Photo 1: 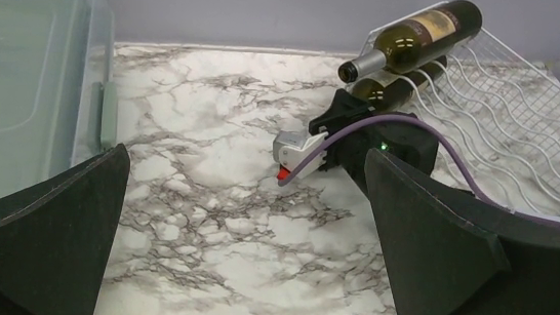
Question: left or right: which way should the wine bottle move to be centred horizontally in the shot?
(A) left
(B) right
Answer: (A)

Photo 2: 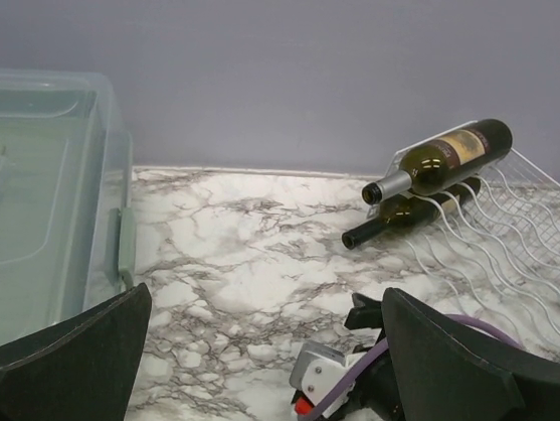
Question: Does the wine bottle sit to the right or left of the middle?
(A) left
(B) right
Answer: (B)

